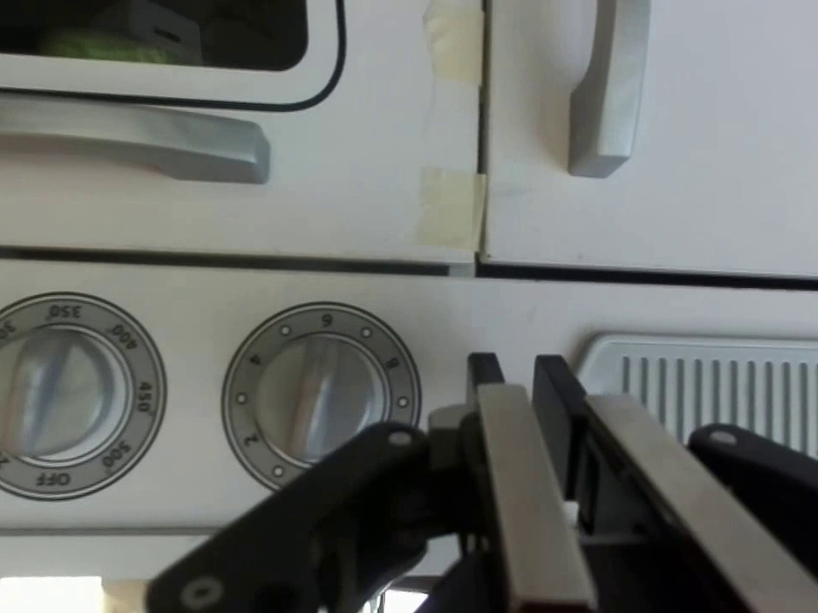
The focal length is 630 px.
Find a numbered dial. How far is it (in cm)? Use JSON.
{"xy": [57, 386], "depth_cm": 16.3}
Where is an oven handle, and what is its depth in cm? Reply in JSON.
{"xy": [606, 99], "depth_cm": 17.1}
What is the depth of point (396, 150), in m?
0.185
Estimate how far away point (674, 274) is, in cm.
19.5
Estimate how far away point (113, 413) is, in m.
0.173
